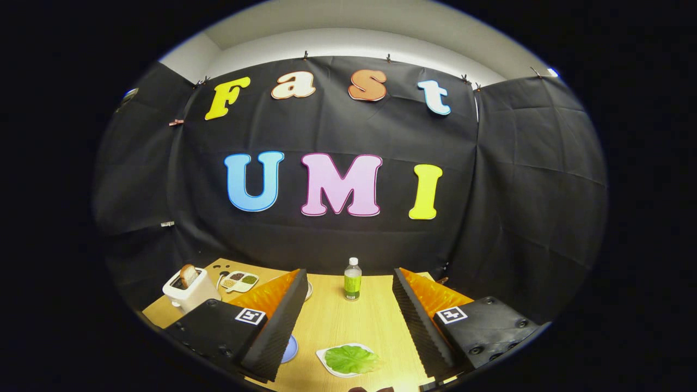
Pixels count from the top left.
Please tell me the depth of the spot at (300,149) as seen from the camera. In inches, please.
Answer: The camera is 29.8 inches from the spot at (300,149).
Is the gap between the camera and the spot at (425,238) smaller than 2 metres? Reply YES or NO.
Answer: YES
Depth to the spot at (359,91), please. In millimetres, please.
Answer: 783 millimetres.
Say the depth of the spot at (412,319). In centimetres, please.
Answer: That's 8.2 centimetres.
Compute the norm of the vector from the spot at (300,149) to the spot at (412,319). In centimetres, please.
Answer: Estimated: 81.5 centimetres.
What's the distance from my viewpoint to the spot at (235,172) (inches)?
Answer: Roughly 29.3 inches.
